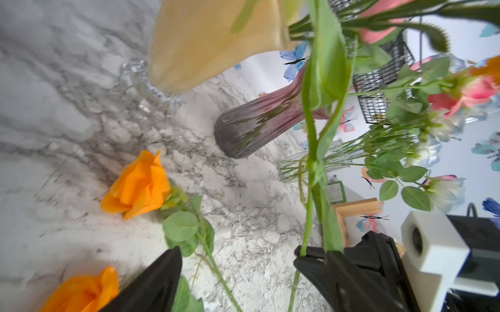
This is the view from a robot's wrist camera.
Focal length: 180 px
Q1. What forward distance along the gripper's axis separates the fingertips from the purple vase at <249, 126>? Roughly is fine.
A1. approximately 10 in

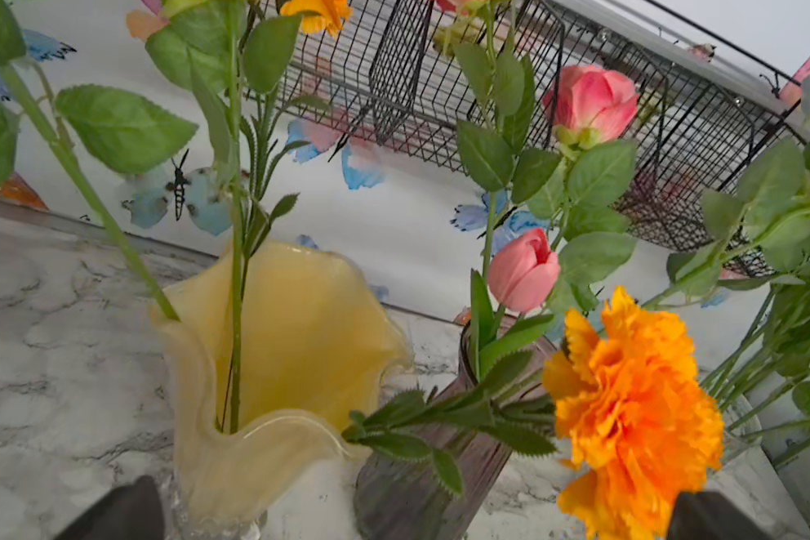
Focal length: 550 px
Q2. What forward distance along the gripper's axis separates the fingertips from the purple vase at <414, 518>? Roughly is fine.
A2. approximately 9 in

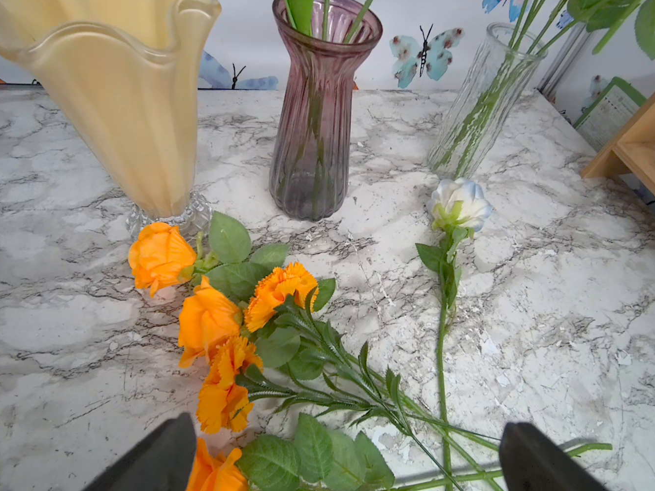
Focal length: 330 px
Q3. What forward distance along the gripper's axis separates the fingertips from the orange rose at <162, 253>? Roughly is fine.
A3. approximately 9 in

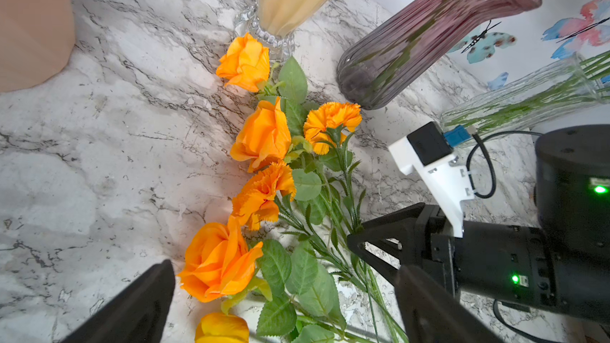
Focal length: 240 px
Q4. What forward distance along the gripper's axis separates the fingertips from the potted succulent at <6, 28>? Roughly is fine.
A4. approximately 4 in

